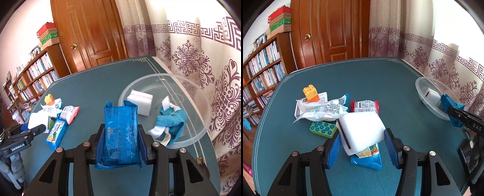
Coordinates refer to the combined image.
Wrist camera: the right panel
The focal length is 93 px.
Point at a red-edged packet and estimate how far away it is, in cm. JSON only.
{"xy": [365, 106], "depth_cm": 21.4}
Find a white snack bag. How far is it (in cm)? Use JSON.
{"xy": [323, 110], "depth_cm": 18.2}
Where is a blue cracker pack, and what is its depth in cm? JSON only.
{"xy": [368, 158], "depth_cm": 14.5}
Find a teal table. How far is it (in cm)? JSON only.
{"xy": [378, 78], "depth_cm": 35.0}
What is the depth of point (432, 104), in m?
0.207
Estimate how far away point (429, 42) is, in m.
0.356
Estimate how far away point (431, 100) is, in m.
0.233
